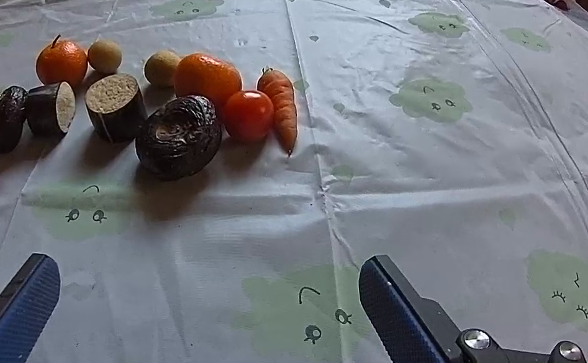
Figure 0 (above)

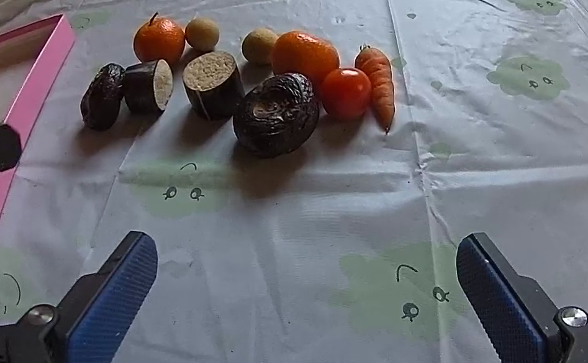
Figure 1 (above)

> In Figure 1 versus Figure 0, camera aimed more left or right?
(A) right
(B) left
B
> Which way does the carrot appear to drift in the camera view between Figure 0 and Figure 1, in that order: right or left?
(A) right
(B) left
A
